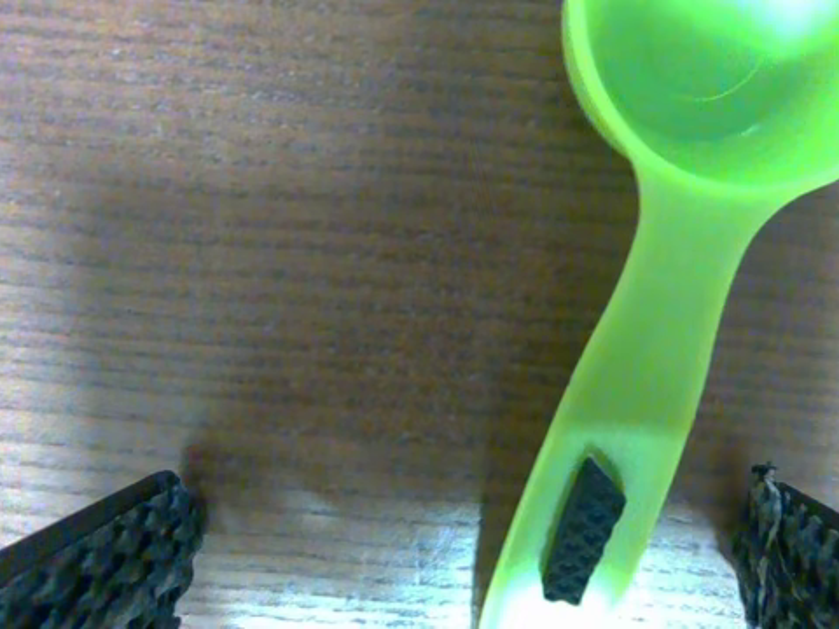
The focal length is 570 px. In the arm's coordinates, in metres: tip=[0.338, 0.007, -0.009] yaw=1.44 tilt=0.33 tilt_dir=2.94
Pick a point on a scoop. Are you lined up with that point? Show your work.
Scoop: pixel (750, 95)
Spot straight below the gripper: (467, 510)
Offset right in the picture ≈ 0.042 m
Offset up in the picture ≈ 0.068 m
Picture right, in the arm's axes = (cos(yaw), sin(yaw)) = (cos(1.44), sin(1.44)) = (0.130, 0.991)
Picture up, in the arm's axes = (-sin(yaw), cos(yaw)) = (-0.991, 0.130)
Move = offset right · picture right + offset up · picture up = 0.042 · (0.130, 0.991) + 0.068 · (-0.991, 0.130) = (-0.062, 0.050) m
Goal = tip + move = (0.338, 0.007) + (-0.062, 0.050) = (0.276, 0.057) m
Length of the move = √((-0.062)² + 0.050²) = 0.080 m
Lined up (within 0.02 m)? 0.080 ≥ 0.02, so no
